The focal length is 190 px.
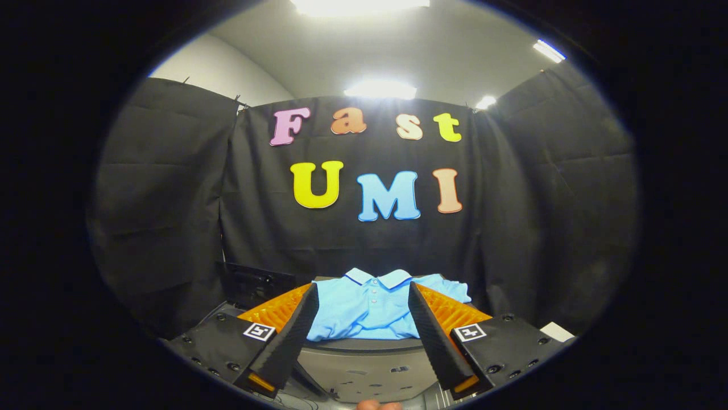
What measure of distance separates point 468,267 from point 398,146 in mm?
1000

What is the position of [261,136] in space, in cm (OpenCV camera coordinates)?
(-72.5, -58.8, 101.3)

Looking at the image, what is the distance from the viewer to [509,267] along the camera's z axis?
73.7 centimetres

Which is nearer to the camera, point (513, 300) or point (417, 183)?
point (513, 300)

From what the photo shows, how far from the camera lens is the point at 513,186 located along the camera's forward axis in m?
0.77

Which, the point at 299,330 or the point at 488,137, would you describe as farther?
the point at 488,137

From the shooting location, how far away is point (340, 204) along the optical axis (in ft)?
3.58

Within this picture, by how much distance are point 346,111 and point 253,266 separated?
130.7cm

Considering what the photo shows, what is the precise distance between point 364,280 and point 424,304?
35.1 centimetres

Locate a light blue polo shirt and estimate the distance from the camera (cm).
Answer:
[369, 307], 32.2 cm

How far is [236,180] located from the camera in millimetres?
945

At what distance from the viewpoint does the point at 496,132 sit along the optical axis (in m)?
0.86

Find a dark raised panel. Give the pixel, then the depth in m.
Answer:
[259, 287], 0.513 m

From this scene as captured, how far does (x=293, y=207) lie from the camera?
1067 millimetres

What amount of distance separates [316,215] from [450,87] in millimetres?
3038

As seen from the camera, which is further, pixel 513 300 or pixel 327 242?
pixel 327 242

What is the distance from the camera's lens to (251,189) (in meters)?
0.99

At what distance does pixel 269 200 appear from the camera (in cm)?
102.9

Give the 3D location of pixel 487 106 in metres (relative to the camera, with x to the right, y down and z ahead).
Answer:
(0.821, -0.845, 0.880)
